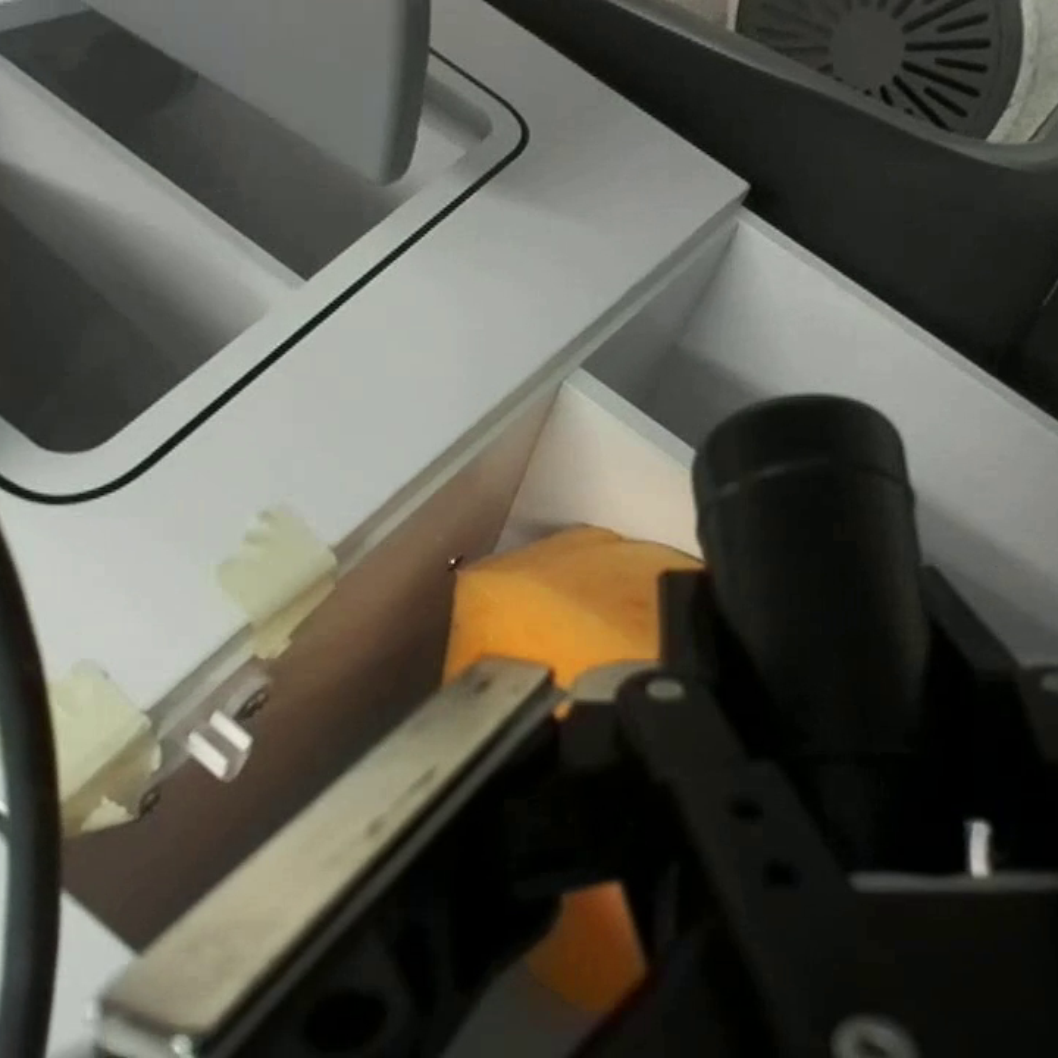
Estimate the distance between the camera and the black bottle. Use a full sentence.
The scene depth at the black bottle is 0.145 meters.
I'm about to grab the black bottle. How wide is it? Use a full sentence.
In reality, the black bottle is 0.028 meters wide.
